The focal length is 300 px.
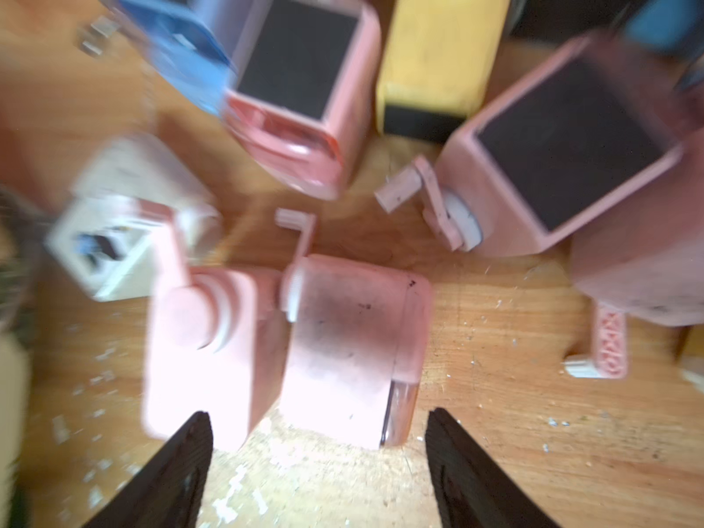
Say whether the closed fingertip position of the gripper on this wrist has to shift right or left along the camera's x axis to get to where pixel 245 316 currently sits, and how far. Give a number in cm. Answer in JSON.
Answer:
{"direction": "left", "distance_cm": 4.1}

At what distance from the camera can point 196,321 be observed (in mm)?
123

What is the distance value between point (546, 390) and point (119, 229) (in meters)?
0.265

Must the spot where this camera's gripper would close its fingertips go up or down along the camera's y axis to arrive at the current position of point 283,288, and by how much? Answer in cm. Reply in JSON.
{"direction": "up", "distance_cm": 3.7}

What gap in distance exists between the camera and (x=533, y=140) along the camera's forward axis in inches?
4.52

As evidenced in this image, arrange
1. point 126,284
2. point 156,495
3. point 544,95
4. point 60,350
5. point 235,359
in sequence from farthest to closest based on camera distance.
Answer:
point 60,350
point 126,284
point 235,359
point 544,95
point 156,495

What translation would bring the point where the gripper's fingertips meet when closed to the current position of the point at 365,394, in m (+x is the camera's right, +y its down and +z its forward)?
(0.015, 0.007, 0.042)

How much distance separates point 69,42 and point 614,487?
1.578 feet

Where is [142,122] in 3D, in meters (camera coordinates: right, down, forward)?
(-0.164, -0.103, 0.212)

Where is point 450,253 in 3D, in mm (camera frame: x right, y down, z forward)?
(60, -7, 191)

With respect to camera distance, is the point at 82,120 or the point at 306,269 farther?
the point at 82,120

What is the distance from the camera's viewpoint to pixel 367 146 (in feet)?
0.646

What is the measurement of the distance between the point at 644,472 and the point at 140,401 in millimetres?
317

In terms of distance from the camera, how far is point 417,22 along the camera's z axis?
0.133 metres

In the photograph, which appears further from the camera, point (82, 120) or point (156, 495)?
point (82, 120)

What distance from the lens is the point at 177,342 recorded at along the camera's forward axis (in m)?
0.123

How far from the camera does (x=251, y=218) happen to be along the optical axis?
0.203 m

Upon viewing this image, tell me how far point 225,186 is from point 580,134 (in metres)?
0.197

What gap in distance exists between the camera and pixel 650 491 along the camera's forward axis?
0.181 m

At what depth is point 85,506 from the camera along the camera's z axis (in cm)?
20.6

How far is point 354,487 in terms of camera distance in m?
0.193

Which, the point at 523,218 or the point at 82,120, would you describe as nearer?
the point at 523,218

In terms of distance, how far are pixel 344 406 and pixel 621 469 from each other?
6.46 inches

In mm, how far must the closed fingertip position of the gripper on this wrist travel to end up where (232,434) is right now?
67

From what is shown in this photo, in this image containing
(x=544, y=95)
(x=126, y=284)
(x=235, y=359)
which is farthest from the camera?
(x=126, y=284)

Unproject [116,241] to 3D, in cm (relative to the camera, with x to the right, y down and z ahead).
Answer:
(-13.9, -1.2, 16.0)
